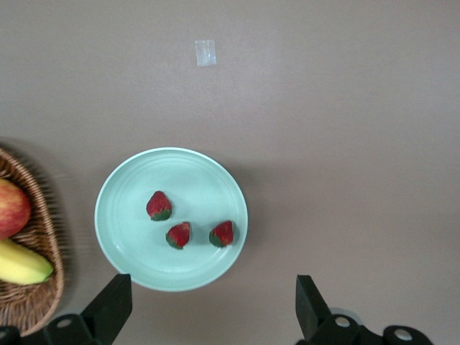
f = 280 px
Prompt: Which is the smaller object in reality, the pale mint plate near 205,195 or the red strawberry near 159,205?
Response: the red strawberry

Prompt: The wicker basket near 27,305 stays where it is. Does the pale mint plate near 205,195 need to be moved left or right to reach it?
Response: left

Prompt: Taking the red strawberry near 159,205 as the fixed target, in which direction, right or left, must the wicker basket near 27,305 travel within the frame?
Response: right

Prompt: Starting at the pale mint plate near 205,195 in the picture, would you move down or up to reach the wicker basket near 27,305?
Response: down

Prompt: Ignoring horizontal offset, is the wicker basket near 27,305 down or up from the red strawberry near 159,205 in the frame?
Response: down

